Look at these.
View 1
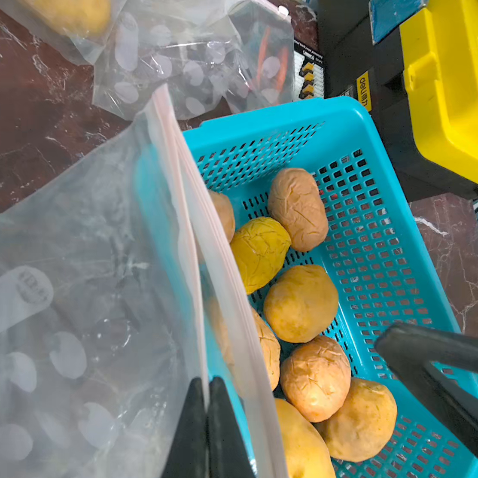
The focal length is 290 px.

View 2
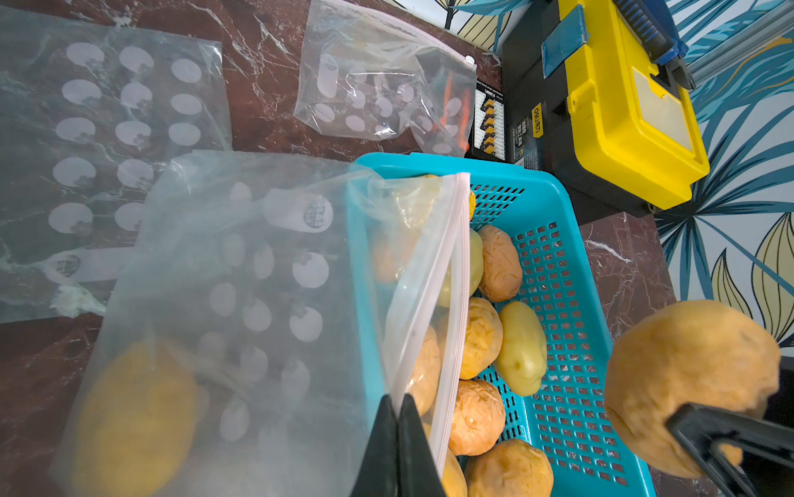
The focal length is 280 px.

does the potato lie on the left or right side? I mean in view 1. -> Right.
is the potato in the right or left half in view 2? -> Right.
